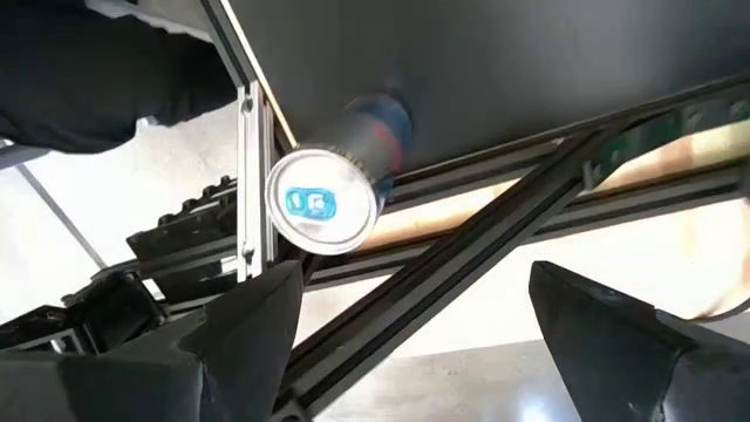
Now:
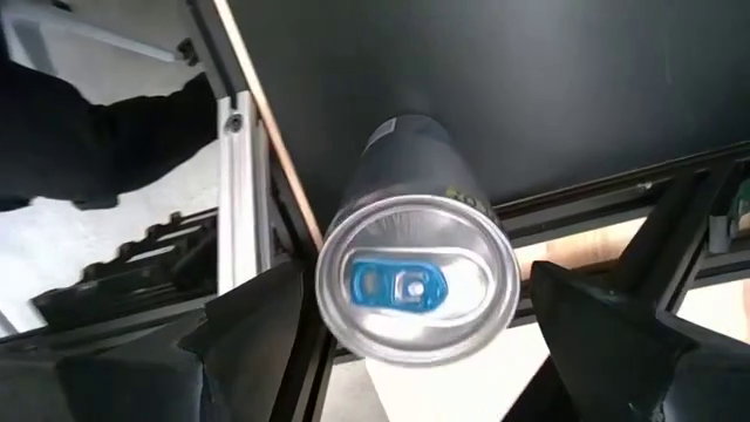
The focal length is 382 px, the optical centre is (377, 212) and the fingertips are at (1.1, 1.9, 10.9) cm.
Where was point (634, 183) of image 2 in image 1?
[550, 139]
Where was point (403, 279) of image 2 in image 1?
[313, 199]
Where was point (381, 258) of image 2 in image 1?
[301, 186]
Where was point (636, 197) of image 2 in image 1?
[552, 151]
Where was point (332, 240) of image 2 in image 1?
[273, 175]
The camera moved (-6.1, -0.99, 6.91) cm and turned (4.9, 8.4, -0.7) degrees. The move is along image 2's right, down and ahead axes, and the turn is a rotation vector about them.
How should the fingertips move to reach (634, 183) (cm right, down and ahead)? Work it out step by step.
In image 1: (550, 139)
Lens distortion: small
Corrected for the turn = (550, 139) rotated by (-4.9, -8.4, 0.7) degrees = (485, 177)
Disparity in x = 485 - 634 = -149 px
Pixels from centre = 485 - 377 = 108 px
Depth = (focal length × move right - pixels from centre × move ahead) / disparity = (382 × (-6.1) - 108 × 6.91) / (-149) = (-2330.2 - 746.28) / (-149) = -3076.48 / (-149) = 20.6 cm
Right of the camera ≈ 14.0 cm
Down from the camera ≈ -1.6 cm
Offset = (right, down, depth) - fingertips = (14.0, -1.6, 20.6) - (1.1, 1.9, 10.9) = (12.9, -3.5, 9.7) cm
Between the fingers? no
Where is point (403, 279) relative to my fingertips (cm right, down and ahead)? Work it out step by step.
In image 1: (313, 199)
Lens distortion: small
Corrected for the turn = (313, 199) rotated by (-4.9, -8.4, 0.7) degrees = (253, 231)
Disparity in x = 253 - 403 = -150 px
Pixels from centre = 253 - 377 = -124 px
Depth = (focal length × move right - pixels from centre × move ahead) / disparity = (382 × (-6.1) - (-124) × 6.91) / (-150) = (-2330.2 - (-856.84)) / (-150) = -1473.36 / (-150) = 9.8 cm
Right of the camera = (x - centre x) × depth / focal length = (403 - 377) × 9.8 / 382 = 0.7 cm
Down from the camera = (y - centre y) × depth / focal length = (279 - 212) × 9.8 / 382 = 1.7 cm
Offset = (right, down, depth) - fingertips = (0.7, 1.7, 9.8) - (1.1, 1.9, 10.9) = (-0.4, -0.2, -1.1) cm
Between the fingers? yes
